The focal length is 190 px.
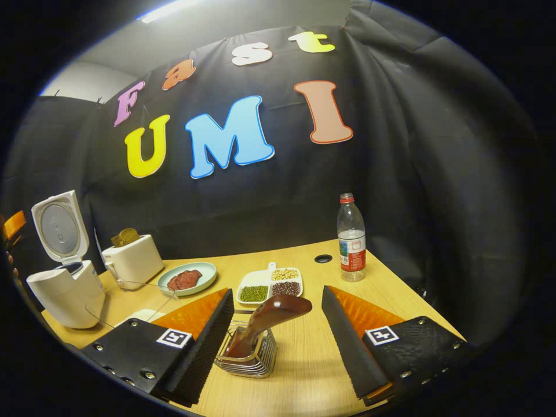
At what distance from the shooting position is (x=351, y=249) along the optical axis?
1.210 ft

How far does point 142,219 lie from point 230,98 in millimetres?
718

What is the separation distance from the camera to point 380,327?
2.77 inches

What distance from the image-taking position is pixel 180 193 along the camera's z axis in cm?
67.3

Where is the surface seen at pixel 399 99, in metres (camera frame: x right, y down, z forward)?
(0.437, -0.446, 0.449)

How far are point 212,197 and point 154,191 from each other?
0.30 meters

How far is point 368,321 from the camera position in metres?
0.08

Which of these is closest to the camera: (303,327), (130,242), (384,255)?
(303,327)

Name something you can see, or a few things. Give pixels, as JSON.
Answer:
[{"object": "light wooden table", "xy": [309, 370]}, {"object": "dark wooden spoon", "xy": [266, 324]}, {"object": "wire chopstick holder", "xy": [253, 359]}]

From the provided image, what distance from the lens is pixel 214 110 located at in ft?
2.01

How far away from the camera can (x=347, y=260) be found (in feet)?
1.25

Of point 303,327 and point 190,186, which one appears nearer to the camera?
point 303,327

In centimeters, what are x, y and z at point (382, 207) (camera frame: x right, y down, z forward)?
(37.8, -0.8, 60.0)

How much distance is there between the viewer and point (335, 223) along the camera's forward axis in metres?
0.64

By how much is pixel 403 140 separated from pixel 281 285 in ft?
2.10

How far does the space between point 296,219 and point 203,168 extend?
404 millimetres

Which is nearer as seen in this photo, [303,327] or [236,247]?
[303,327]

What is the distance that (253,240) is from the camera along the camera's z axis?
67.2 centimetres
